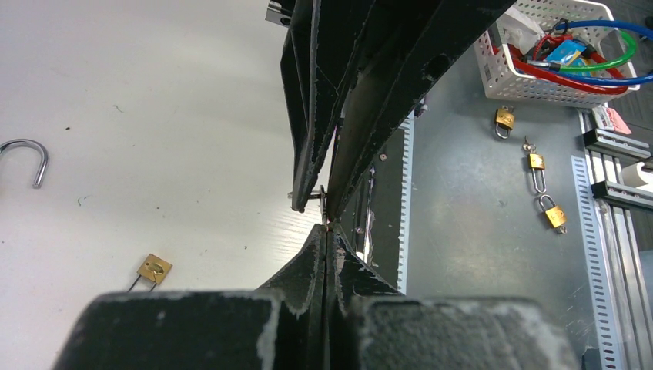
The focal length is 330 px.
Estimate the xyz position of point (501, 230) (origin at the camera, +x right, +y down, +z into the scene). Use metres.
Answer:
(0.280, 0.074, 0.546)

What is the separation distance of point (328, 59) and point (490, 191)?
20.94 inches

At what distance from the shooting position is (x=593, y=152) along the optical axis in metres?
0.66

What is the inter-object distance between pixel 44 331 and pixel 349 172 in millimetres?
419

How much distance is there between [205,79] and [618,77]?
76.5 centimetres

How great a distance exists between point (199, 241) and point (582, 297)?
0.61 metres

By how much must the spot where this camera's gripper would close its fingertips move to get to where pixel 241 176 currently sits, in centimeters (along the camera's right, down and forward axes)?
(-12.5, -3.2, 31.9)

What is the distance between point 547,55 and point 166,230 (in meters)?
0.77

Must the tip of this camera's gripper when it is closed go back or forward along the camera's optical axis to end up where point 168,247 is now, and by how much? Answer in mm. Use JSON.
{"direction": "forward", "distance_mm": 266}

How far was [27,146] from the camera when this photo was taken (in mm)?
411

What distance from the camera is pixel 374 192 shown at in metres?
0.51

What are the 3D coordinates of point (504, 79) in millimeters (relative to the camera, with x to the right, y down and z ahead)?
(305, -187, 584)

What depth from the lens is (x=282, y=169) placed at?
1.596 ft

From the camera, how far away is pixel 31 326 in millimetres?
356

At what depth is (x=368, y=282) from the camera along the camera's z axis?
0.08 m

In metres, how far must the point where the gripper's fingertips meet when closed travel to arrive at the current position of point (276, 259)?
0.31

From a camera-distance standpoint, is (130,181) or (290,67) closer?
(290,67)

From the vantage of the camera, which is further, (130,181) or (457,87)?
(457,87)

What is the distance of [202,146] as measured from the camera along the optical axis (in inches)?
18.42

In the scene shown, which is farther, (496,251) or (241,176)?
(496,251)

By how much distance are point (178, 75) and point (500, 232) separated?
56.3cm

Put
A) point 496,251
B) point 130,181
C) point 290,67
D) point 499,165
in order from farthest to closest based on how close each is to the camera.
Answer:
1. point 499,165
2. point 496,251
3. point 130,181
4. point 290,67

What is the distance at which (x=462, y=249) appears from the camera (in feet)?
1.69

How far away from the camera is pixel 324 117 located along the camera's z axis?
0.12m

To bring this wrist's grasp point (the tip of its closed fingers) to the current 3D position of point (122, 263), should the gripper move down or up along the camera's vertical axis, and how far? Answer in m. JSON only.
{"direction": "down", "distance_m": 0.074}

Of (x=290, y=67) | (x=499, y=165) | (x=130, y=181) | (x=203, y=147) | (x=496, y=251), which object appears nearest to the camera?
(x=290, y=67)

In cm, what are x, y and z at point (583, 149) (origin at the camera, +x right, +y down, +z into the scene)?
(50.1, -7.2, 65.7)
